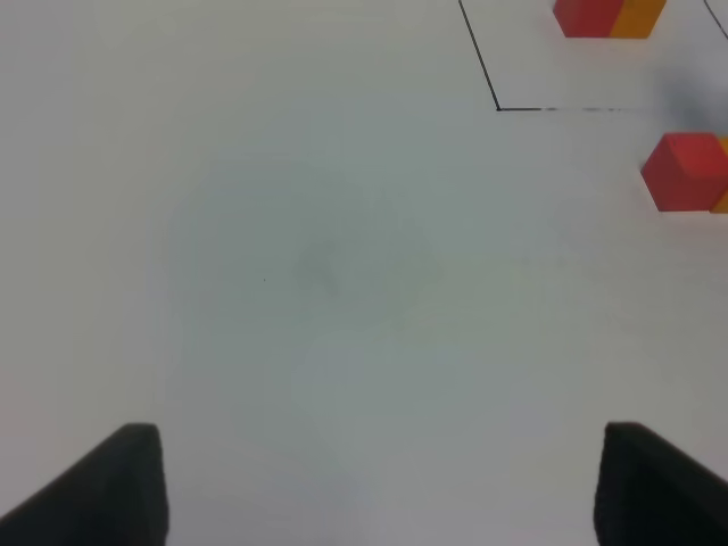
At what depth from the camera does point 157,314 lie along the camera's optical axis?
0.408 metres

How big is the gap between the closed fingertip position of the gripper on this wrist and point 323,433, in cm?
25.5

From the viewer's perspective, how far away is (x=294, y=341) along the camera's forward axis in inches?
15.92

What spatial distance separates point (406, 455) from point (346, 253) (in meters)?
0.141

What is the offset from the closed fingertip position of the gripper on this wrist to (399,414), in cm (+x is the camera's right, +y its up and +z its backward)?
(1.3, -4.6, -25.9)

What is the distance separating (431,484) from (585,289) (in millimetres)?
170

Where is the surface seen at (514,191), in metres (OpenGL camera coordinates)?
(0.103, 0.061, -0.495)

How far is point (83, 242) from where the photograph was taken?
1.428 ft

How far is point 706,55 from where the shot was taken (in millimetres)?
614

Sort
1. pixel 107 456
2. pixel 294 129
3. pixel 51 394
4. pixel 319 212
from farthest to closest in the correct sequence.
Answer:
pixel 294 129 > pixel 319 212 > pixel 51 394 > pixel 107 456

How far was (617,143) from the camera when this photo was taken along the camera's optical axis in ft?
1.755

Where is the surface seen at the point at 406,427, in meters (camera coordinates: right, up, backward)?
(0.020, -0.082, -0.378)

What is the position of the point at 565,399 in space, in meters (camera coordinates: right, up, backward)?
(0.112, -0.070, -0.397)

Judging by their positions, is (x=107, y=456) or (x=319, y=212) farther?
(x=319, y=212)

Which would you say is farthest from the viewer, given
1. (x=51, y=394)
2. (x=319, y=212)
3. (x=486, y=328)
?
(x=319, y=212)

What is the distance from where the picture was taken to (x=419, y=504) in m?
0.354

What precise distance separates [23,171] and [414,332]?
0.284 m

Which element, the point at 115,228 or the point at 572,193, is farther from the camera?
the point at 572,193

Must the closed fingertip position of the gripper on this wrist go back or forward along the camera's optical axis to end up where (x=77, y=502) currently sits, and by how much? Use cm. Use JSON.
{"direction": "back", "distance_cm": 3.2}

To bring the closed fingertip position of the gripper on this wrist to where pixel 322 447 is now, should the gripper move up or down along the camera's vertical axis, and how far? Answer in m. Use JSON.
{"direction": "down", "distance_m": 0.060}

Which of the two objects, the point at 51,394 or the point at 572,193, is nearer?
the point at 51,394

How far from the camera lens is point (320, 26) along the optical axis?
0.594 metres

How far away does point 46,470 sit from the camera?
347 millimetres

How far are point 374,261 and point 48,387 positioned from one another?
0.202m

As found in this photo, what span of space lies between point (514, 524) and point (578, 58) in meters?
0.410

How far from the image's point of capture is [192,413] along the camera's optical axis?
0.372m

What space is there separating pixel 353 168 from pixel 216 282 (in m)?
0.135
